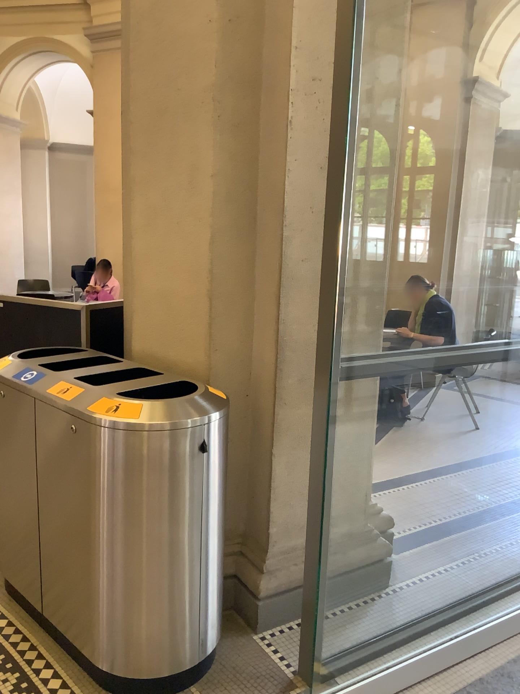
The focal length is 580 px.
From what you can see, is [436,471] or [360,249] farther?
[436,471]

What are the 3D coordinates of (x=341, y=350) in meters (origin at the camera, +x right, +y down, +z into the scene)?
(0.32, 0.02, 2.32)

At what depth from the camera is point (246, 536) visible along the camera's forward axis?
2.45m

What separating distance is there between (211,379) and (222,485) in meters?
0.48

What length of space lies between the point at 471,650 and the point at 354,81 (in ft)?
6.70

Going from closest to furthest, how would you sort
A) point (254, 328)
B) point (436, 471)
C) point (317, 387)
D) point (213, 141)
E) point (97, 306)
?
point (317, 387) → point (213, 141) → point (254, 328) → point (97, 306) → point (436, 471)

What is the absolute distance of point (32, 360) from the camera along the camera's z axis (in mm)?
2379

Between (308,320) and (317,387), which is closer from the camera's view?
(317,387)

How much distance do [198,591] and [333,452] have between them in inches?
29.9

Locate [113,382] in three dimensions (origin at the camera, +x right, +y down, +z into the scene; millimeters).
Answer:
(-532, 134, 2086)

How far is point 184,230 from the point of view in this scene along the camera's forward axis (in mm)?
2326

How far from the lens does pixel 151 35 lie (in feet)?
7.63

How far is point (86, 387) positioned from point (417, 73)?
1.93m

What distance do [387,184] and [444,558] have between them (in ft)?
6.08

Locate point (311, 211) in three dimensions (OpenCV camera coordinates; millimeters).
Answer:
(187, -497, 2152)

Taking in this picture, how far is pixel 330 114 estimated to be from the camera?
1726 mm

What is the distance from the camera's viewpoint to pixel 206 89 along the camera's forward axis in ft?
7.02

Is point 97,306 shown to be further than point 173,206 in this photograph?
Yes

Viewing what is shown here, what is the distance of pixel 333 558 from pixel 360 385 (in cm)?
76

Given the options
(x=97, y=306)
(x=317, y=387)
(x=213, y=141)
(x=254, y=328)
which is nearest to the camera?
(x=317, y=387)

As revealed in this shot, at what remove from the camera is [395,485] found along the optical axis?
375cm

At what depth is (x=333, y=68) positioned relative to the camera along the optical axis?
68.4 inches

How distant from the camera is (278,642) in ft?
7.36
